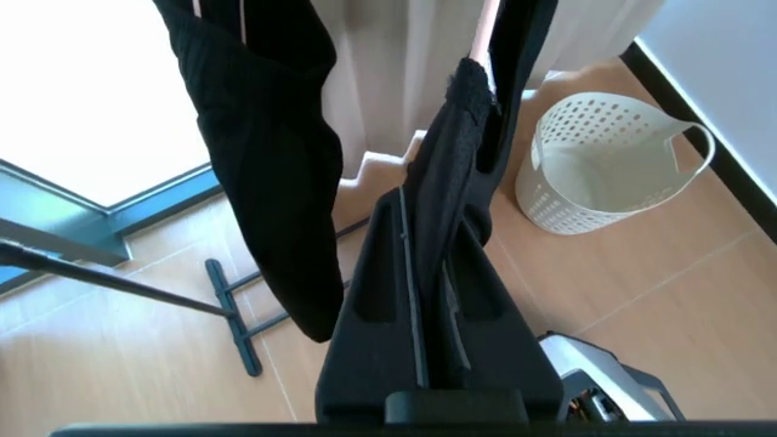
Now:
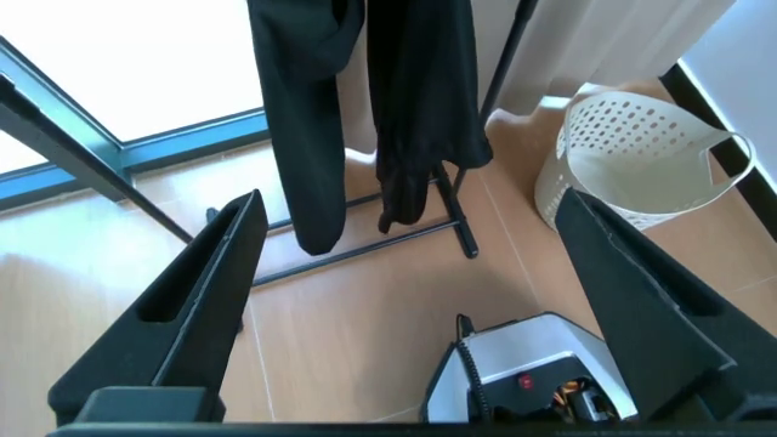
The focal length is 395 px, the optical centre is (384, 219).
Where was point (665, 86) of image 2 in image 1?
[626, 63]
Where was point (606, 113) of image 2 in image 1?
[573, 111]
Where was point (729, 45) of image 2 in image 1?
[680, 22]
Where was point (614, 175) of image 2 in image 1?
[589, 161]
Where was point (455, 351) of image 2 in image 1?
hidden
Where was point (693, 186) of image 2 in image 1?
[662, 171]
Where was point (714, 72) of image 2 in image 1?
[670, 47]
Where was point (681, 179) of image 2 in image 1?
[650, 164]
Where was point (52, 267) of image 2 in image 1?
[65, 341]
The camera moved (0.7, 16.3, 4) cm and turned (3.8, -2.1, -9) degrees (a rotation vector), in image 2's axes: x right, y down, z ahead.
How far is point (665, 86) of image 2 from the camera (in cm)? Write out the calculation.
In image 1: (626, 63)
Lens distortion: small
Corrected for the turn = (626, 63) rotated by (-3.8, 2.1, 9) degrees = (661, 130)
Shift in y = 130 - 86 = 44 px
Pixels from centre = 130 - 219 = -89 px
Depth = (focal length * move down - pixels from centre * move ahead) / shift = (395 * 16.3 - (-89) * 4) / 44 = (6438.5 - (-356)) / 44 = 6794.5 / 44 = 154.4 cm
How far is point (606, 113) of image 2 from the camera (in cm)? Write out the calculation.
In image 1: (573, 111)
Lens distortion: small
Corrected for the turn = (573, 111) rotated by (-3.8, 2.1, 9) degrees = (601, 169)
Shift in y = 169 - 113 = 56 px
Pixels from centre = 169 - 219 = -50 px
Depth = (focal length * move down - pixels from centre * move ahead) / shift = (395 * 16.3 - (-50) * 4) / 56 = (6438.5 - (-200)) / 56 = 6638.5 / 56 = 118.5 cm
